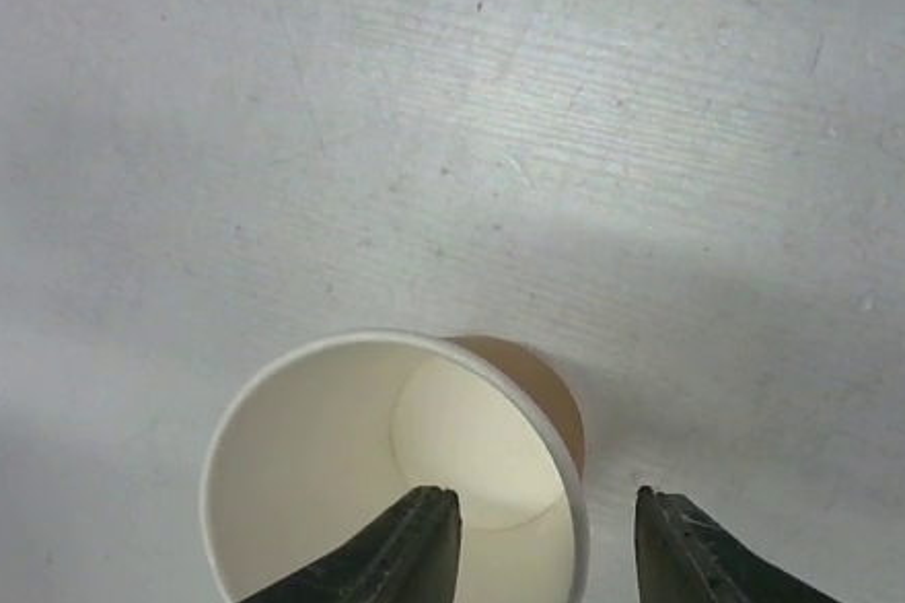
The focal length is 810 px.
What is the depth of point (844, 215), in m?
0.23
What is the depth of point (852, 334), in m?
0.24
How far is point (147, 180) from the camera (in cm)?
27.1
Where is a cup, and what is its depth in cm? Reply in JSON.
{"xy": [363, 416], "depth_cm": 23.7}
